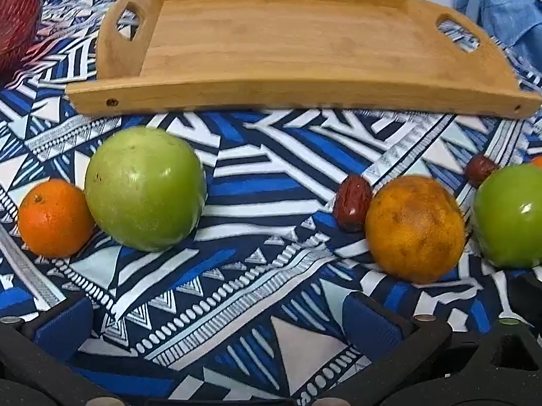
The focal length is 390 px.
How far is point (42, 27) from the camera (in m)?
0.455
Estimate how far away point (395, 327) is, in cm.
9.5
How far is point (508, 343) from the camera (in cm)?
7.4
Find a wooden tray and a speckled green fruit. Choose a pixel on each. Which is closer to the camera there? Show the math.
Wooden tray: pixel (226, 45), depth ~ 31.8 cm
Speckled green fruit: pixel (145, 190), depth ~ 16.0 cm
Depths: 16.0 < 31.8
Closer to the camera: speckled green fruit
